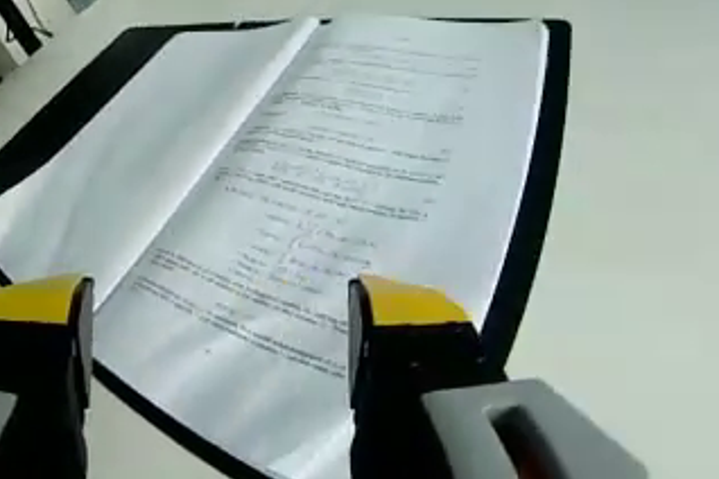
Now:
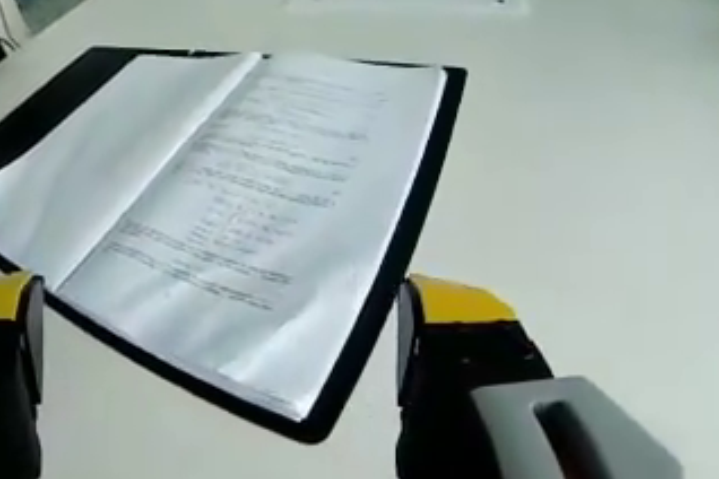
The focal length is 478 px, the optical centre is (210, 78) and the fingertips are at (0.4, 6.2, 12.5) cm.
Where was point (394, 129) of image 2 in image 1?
[493, 107]
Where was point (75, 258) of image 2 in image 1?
[100, 296]
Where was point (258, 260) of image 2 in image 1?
[327, 304]
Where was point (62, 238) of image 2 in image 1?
[88, 262]
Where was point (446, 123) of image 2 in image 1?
[557, 93]
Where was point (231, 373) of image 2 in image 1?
[293, 468]
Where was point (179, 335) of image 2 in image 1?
[225, 409]
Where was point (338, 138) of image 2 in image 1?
[423, 123]
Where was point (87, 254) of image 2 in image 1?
[114, 287]
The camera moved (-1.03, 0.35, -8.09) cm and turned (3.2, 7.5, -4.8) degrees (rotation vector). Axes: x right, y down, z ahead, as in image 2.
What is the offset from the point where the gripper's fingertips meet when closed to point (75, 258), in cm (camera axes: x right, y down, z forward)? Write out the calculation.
In image 1: (100, 296)
Lens distortion: noticeable, but triangulation still works here
Corrected for the turn = (100, 296) rotated by (-3.2, -7.5, 4.8) degrees = (7, 326)
Parallax in x = 7 - 75 = -68 px
Pixels from centre = 7 - 210 = -203 px
Depth = (focal length * move right - pixels from centre * move ahead) / parallax = (478 * (-1.03) - (-203) * (-8.09)) / (-68) = (-492.34 - 1642.27) / (-68) = -2134.61 / (-68) = 31.4 cm
Right of the camera ≈ -9.6 cm
Down from the camera ≈ 12.8 cm
Offset = (right, down, depth) - fingertips = (-9.6, 12.8, 31.4) - (0.4, 6.2, 12.5) = (-10.0, 6.6, 18.9) cm
If I closed now, would that point be between the fingertips? no
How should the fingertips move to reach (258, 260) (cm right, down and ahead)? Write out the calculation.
In image 1: (327, 304)
Lens distortion: too large to triangulate
Estimated depth ≈ 26.6 cm
Right of the camera ≈ 2.8 cm
Down from the camera ≈ 10.8 cm
Offset = (right, down, depth) - fingertips = (2.8, 10.8, 26.6) - (0.4, 6.2, 12.5) = (2.4, 4.6, 14.1) cm
If I closed now, would that point be between the fingertips? no
